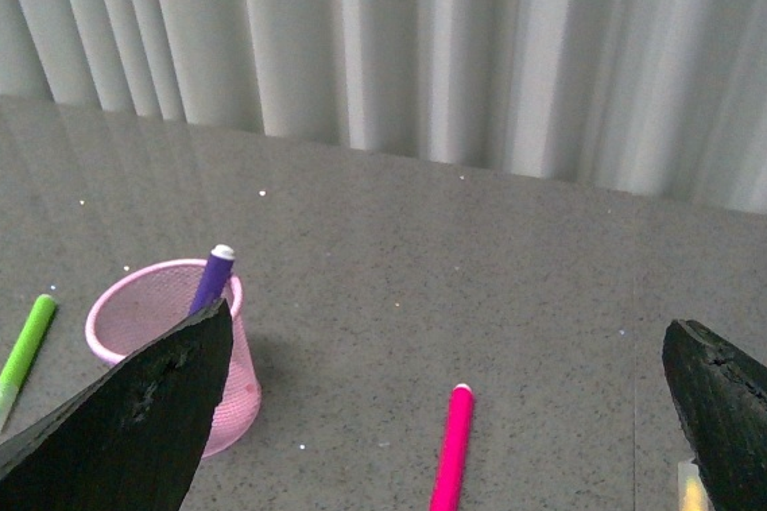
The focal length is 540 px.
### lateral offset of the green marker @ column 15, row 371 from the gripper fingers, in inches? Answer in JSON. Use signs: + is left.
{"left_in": 11.8}

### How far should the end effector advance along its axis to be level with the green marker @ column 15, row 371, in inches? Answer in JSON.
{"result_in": 8.1}

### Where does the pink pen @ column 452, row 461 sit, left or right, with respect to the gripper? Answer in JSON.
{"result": "right"}

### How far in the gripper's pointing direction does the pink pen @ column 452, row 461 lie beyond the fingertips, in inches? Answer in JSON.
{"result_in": 5.2}

